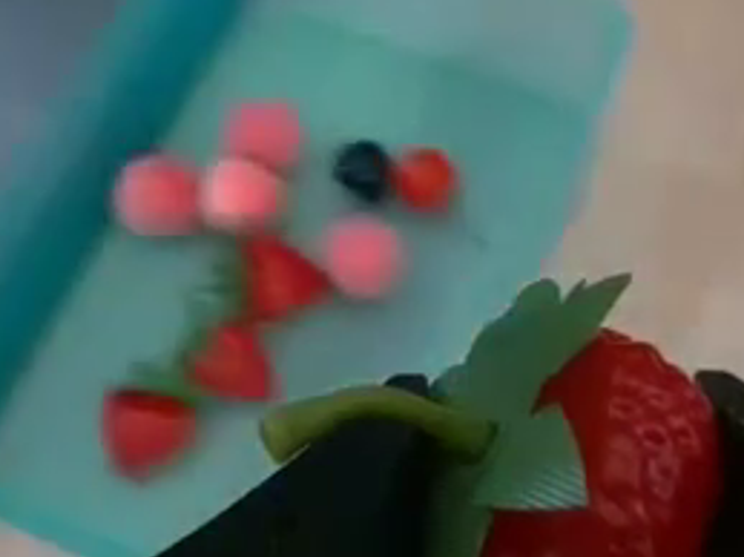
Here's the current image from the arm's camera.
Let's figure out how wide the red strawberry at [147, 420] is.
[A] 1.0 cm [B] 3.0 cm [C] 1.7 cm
B
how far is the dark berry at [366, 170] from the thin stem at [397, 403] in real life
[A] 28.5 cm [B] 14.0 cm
A
